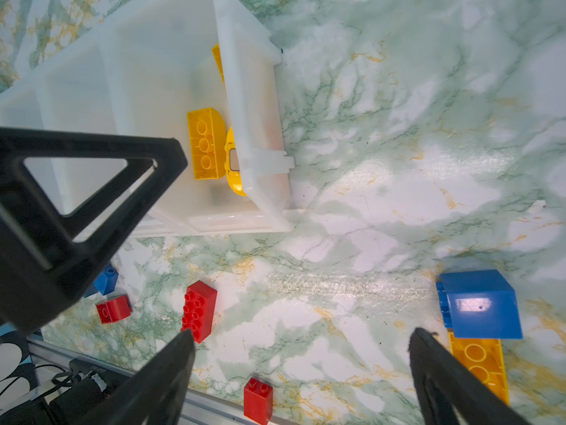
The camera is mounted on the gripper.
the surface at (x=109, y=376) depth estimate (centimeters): 46
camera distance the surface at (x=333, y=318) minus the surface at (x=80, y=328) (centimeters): -26
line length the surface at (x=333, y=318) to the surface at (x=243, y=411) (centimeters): 19
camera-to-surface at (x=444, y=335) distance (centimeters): 19
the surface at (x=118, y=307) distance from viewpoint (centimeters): 39
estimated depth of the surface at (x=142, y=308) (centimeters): 39
